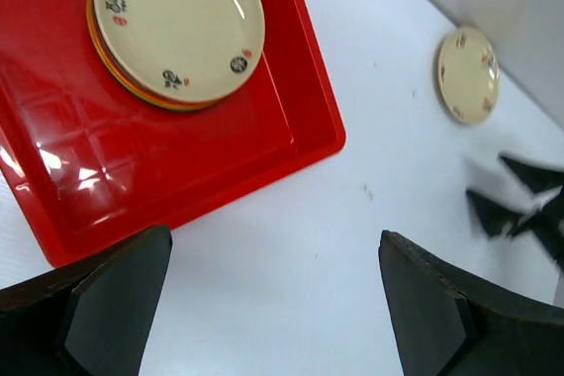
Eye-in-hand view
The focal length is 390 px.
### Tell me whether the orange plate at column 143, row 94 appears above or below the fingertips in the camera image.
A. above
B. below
A

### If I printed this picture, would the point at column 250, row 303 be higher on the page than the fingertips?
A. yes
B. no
B

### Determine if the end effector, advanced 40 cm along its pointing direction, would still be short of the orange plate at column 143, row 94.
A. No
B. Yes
A

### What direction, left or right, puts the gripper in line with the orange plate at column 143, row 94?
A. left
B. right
A

